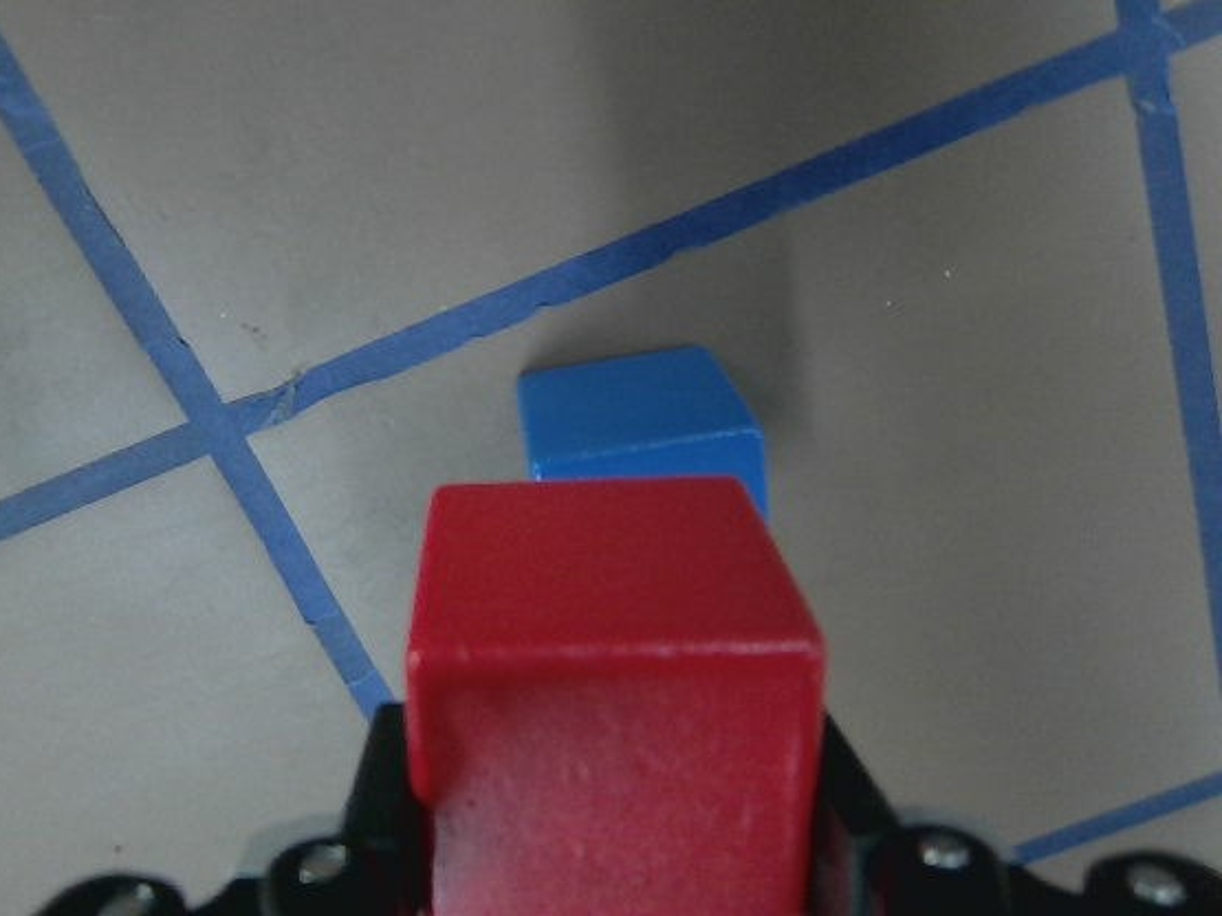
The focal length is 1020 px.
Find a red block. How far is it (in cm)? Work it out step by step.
Position in the image: (617, 661)
Endpoints: (408, 696), (820, 696)
Size in pixels = 820 - 408 = 412 px
Physical size ≈ 4.8 cm
Distance from the camera = focal length × physical size / size in pixels = 1020 × 4.8 / 412 = 11.9 cm
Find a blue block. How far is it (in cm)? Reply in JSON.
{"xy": [641, 415], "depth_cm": 22.2}
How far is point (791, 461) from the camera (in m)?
0.268
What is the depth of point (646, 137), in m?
0.233
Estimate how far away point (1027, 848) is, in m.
0.329
